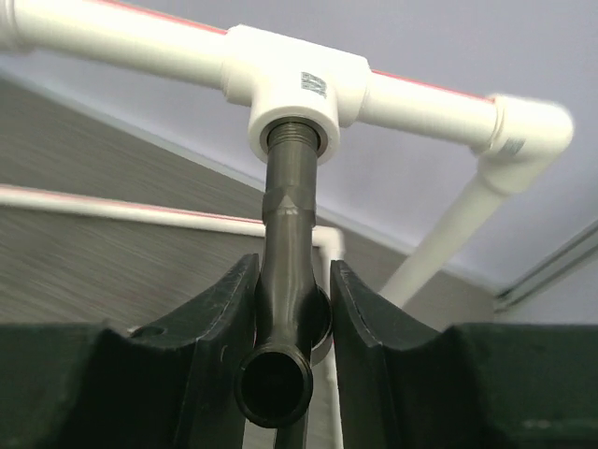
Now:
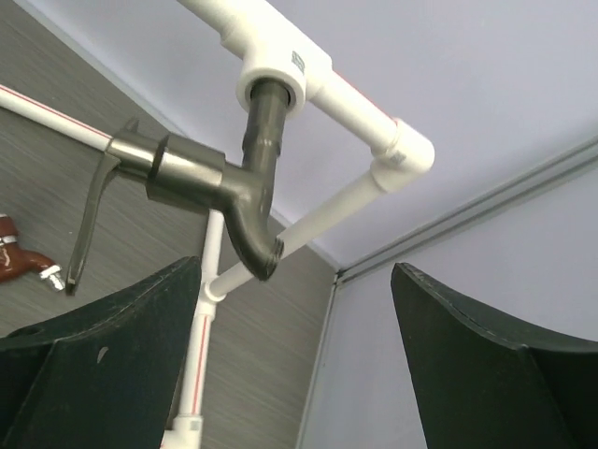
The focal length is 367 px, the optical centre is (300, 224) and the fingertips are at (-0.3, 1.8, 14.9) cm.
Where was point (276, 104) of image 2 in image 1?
[297, 151]
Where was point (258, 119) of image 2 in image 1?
[276, 179]
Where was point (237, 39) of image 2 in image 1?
[238, 87]
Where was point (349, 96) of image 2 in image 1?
[412, 97]
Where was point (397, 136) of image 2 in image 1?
[500, 117]
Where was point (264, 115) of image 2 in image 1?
[283, 172]
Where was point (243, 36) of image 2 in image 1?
[242, 80]
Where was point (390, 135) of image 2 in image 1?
[488, 120]
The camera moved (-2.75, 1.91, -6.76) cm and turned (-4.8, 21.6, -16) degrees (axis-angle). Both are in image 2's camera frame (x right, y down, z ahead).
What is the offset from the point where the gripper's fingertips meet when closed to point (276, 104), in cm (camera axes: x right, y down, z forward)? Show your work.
Match in image 1: (297, 151)
Lens distortion: small
With the camera's turn undone = (297, 151) rotated by (4.8, -21.6, 16) degrees = (179, 94)
Parallax in x = 179 - 276 = -97 px
Pixels from centre = 179 - 300 = -121 px
Depth = (focal length * move right - pixels from centre * move ahead) / parallax = (367 * (-2.75) - (-121) * (-6.76)) / (-97) = (-1009.25 - 817.96) / (-97) = -1827.21 / (-97) = 18.8 cm
Right of the camera = (x - centre x) * depth / focal length = (276 - 300) * 18.8 / 367 = -1.2 cm
Down from the camera = (y - centre y) * depth / focal length = (104 - 224) * 18.8 / 367 = -6.1 cm
Offset = (right, down, depth) - fingertips = (-1.2, -6.1, 18.8) - (-0.3, 1.8, 14.9) = (-0.9, -7.9, 3.9) cm
Between the fingers? no
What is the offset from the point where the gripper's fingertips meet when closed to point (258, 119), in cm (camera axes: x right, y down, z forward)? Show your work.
Match in image 1: (276, 179)
Lens distortion: small
With the camera's turn undone = (276, 179) rotated by (4.8, -21.6, 16) degrees = (147, 115)
Parallax in x = 147 - 258 = -111 px
Pixels from centre = 147 - 300 = -153 px
Depth = (focal length * move right - pixels from centre * move ahead) / parallax = (367 * (-2.75) - (-153) * (-6.76)) / (-111) = (-1009.25 - 1034.28) / (-111) = -2043.53 / (-111) = 18.4 cm
Right of the camera = (x - centre x) * depth / focal length = (258 - 300) * 18.4 / 367 = -2.1 cm
Down from the camera = (y - centre y) * depth / focal length = (119 - 224) * 18.4 / 367 = -5.3 cm
Offset = (right, down, depth) - fingertips = (-2.1, -5.3, 18.4) - (-0.3, 1.8, 14.9) = (-1.8, -7.1, 3.5) cm
Between the fingers? no
